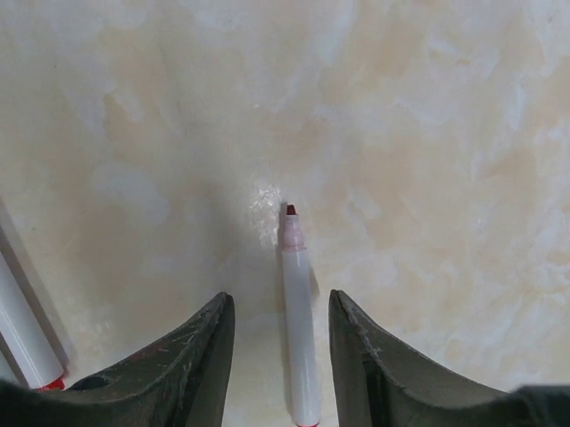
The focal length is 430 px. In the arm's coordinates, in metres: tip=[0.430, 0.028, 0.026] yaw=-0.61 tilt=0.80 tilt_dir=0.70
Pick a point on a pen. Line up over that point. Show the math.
Pen: pixel (295, 256)
Going straight down, the gripper lands at: (274, 295)
Gap right in the image ≈ 0.007 m
Gap up in the image ≈ 0.015 m
Image right, in the arm's axes = (cos(yaw), sin(yaw)) = (cos(-0.61), sin(-0.61)) = (0.820, -0.573)
Image up, in the arm's axes = (-sin(yaw), cos(yaw)) = (0.573, 0.820)
Move = gap right · image right + gap up · image up = 0.007 · (0.820, -0.573) + 0.015 · (0.573, 0.820) = (0.014, 0.008) m
Target = tip + move = (0.430, 0.028) + (0.014, 0.008) = (0.444, 0.036) m
Length of the move = √(0.014² + 0.008²) = 0.016 m
Lined up before moving (within 0.02 m)? 0.016 < 0.02, so yes
